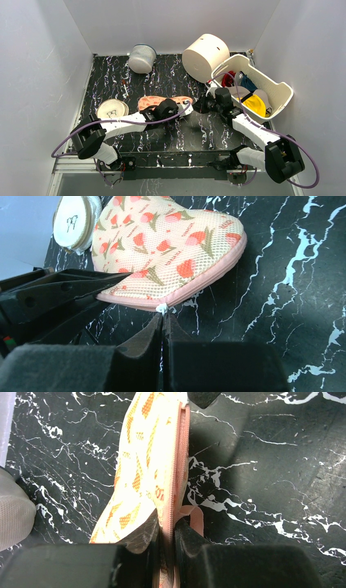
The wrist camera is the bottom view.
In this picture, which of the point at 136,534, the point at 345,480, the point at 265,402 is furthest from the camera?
the point at 265,402

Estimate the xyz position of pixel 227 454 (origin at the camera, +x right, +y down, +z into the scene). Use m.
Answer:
(0.067, -0.043, 0.204)

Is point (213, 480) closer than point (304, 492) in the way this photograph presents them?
No

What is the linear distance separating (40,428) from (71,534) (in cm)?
23.6

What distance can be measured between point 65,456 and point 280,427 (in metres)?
0.35

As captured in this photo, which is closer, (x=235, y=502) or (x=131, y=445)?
(x=131, y=445)

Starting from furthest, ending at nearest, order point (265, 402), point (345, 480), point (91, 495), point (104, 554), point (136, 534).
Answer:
point (91, 495)
point (265, 402)
point (345, 480)
point (136, 534)
point (104, 554)

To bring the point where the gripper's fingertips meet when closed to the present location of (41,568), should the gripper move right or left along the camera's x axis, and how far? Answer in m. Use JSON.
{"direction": "left", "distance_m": 0.021}

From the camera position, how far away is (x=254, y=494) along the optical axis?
19.4 centimetres

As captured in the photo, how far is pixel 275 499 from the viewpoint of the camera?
0.18 metres

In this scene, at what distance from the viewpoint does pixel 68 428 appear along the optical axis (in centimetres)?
33.0

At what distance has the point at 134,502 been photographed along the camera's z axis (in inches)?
6.82

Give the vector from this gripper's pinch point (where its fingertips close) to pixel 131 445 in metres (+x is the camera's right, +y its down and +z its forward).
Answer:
(-0.034, -0.062, 0.016)

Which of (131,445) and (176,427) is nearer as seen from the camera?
(176,427)

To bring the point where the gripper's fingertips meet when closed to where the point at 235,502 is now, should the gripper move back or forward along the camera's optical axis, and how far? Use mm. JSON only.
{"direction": "forward", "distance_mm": 54}

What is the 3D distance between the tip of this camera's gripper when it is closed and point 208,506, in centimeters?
8.4

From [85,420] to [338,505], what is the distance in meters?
0.36

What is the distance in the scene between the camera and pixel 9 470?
441mm

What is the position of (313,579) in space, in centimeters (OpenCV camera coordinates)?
(2.5, 1.5, 3.0)

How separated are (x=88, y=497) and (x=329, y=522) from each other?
331mm

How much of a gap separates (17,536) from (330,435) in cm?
53.4

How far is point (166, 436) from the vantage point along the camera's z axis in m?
0.10

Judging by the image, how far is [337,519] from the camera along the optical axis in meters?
0.16

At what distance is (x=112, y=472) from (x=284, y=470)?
23.5cm

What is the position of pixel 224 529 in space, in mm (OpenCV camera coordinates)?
(65, 45, 210)

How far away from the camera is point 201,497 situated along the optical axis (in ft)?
0.72

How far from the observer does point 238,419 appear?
197mm
